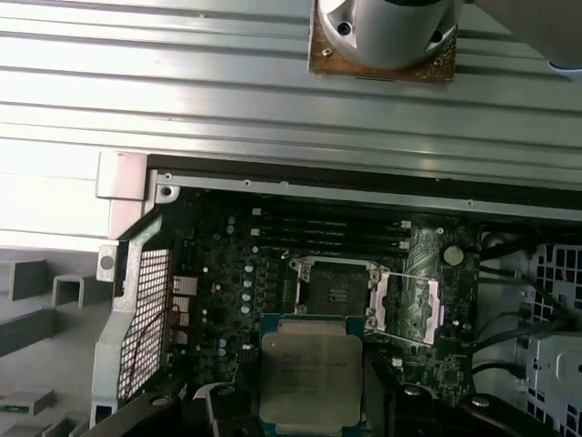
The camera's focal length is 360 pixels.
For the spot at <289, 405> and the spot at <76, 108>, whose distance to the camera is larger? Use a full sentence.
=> Out of the spot at <289, 405> and the spot at <76, 108>, the one further from the camera is the spot at <76, 108>.
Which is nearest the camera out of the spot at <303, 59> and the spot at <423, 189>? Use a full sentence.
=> Between the spot at <423, 189> and the spot at <303, 59>, the nearer to the camera turns out to be the spot at <423, 189>.
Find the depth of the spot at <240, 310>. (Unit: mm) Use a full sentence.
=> The depth of the spot at <240, 310> is 367 mm.
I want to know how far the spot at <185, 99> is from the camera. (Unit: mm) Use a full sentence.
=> Along the camera's viewing axis, the spot at <185, 99> is 401 mm out.
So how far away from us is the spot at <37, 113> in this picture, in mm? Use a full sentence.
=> The spot at <37, 113> has a depth from the camera of 402 mm.
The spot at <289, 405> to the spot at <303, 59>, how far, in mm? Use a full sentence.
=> As the crow flies, the spot at <289, 405> to the spot at <303, 59> is 360 mm.
